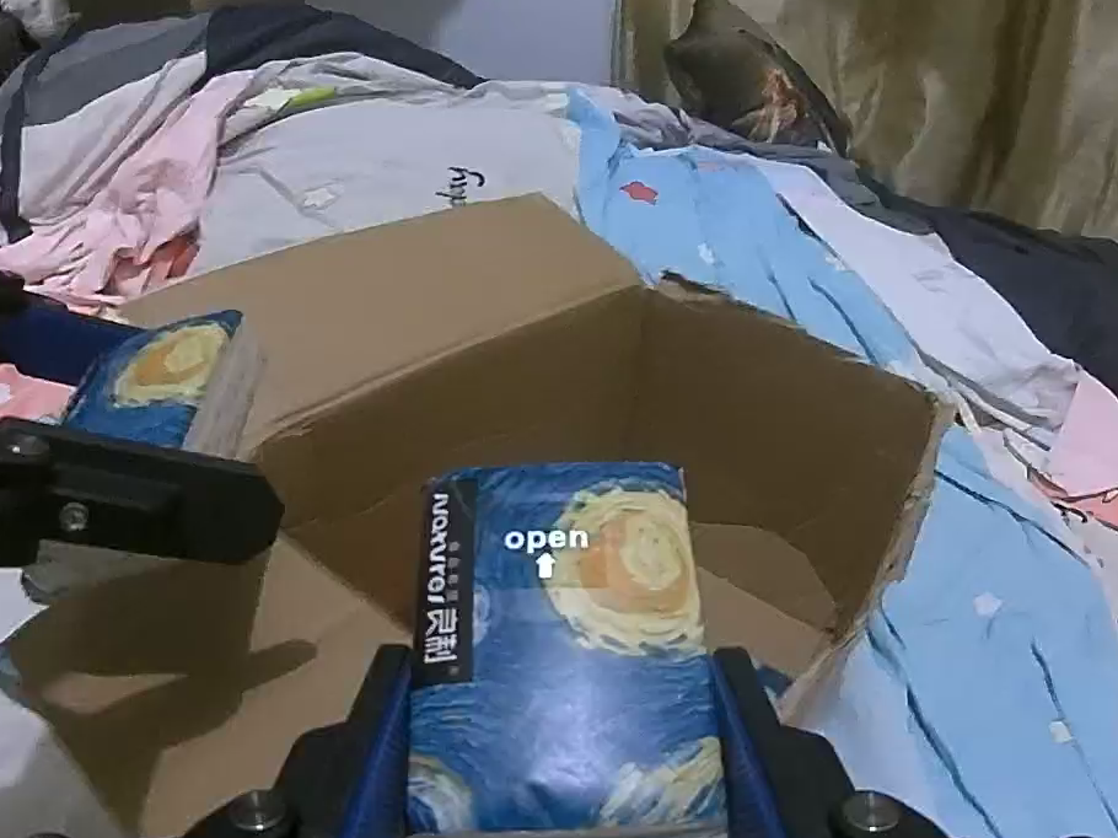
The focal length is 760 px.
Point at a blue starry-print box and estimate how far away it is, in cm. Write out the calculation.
Location: (563, 714)
Endpoints: (417, 671), (707, 654)
Size in pixels = sqrt((707 - 417)**2 + (671 - 654)**2) = 290 px
Real size ~ 4.2 cm
Depth = focal length * real size / size in pixels = 760 * 4.2 / 290 = 11.0 cm
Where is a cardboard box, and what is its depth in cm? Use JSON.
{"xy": [488, 332], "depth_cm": 29.4}
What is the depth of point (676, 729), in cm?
10.0
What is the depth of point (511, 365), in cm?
31.0
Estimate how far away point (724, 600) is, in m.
0.400
